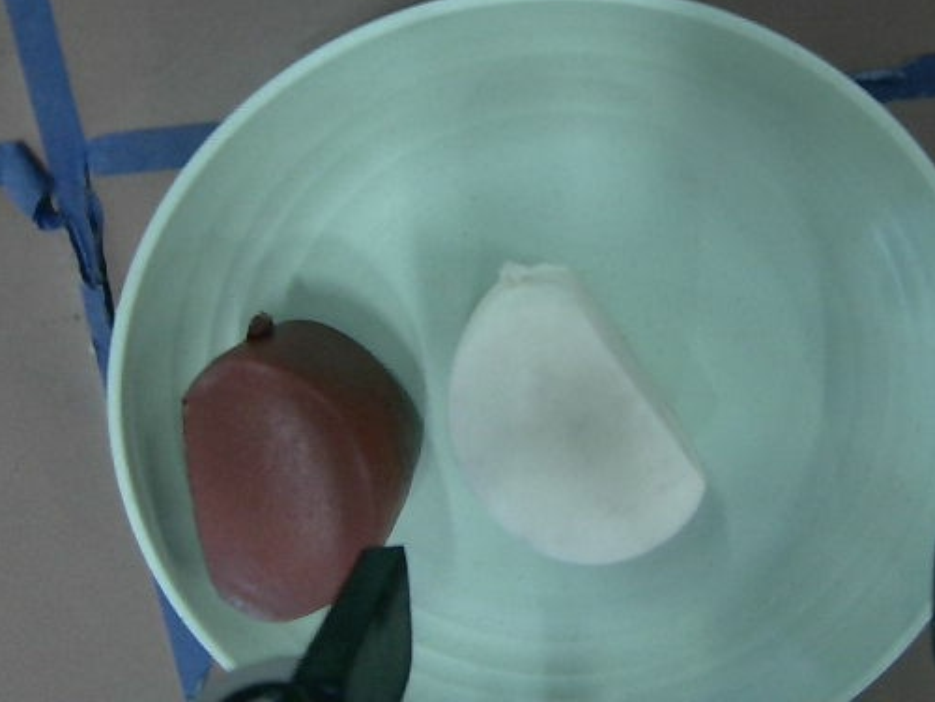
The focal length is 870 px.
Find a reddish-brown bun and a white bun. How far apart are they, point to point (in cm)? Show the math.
Reddish-brown bun: pixel (294, 489), depth ≈ 17.9 cm
White bun: pixel (573, 438), depth ≈ 18.5 cm
Difference in the image plane ≈ 5.8 cm
Depth difference = 18.5 - 17.9 = 0.6 cm
Total distance = sqrt(difference in the image plane^2 + depth difference^2) = sqrt(5.8^2 + 0.6^2) = 5.8 cm
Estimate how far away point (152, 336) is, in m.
0.187
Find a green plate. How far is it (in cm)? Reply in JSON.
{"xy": [819, 216], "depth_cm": 20.0}
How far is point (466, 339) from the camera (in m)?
0.185
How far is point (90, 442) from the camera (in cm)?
21.8
